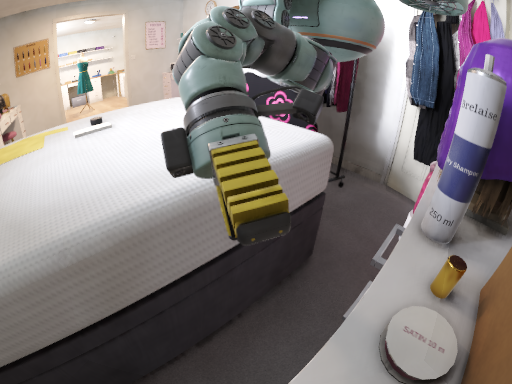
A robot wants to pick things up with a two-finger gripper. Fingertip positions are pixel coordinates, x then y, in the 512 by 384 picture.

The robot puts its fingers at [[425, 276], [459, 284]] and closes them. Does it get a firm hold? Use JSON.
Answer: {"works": true}

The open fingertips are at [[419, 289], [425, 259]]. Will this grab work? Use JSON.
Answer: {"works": false, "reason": "slips"}

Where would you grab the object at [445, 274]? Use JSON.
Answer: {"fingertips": [[428, 271], [459, 295]]}

